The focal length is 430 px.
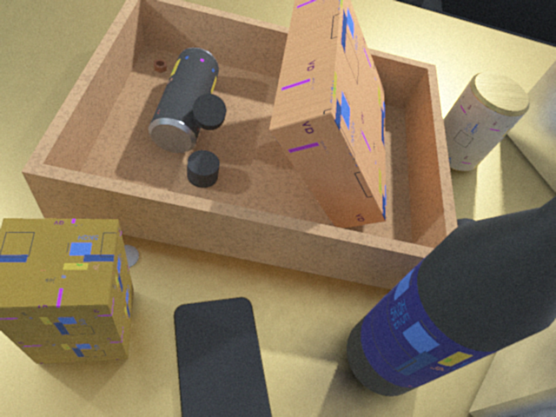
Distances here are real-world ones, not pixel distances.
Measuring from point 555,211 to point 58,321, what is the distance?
0.30m

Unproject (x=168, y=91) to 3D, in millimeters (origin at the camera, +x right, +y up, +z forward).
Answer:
(-123, 131, 485)

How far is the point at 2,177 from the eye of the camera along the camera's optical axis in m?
0.44

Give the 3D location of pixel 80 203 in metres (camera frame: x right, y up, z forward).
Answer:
(-0.182, 0.004, 0.397)

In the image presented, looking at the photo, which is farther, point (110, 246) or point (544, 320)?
point (110, 246)

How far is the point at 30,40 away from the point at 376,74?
45.0cm

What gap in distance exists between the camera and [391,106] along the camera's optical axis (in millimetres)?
619

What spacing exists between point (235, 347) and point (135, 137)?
26.9 cm

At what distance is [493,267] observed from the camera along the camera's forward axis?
0.770ft

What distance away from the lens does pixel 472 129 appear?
1.700 ft

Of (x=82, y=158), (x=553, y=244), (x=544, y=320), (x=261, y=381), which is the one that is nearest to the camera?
(x=553, y=244)

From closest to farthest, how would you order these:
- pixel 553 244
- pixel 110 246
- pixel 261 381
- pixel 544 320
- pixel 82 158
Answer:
pixel 553 244 < pixel 544 320 < pixel 110 246 < pixel 261 381 < pixel 82 158

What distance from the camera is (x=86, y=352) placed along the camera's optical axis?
0.34 meters

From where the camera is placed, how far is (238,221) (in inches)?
15.26

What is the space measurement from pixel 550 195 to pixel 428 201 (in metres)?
0.23

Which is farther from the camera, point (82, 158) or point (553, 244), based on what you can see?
point (82, 158)

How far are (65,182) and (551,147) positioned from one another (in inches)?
23.22

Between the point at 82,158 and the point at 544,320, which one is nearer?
the point at 544,320

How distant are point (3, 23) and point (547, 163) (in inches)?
29.63

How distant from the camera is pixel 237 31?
0.56m

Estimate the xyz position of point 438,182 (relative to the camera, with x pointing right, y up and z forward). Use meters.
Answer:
(0.171, 0.027, 0.459)

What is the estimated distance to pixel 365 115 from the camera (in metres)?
0.45

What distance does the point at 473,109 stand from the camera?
50.4cm
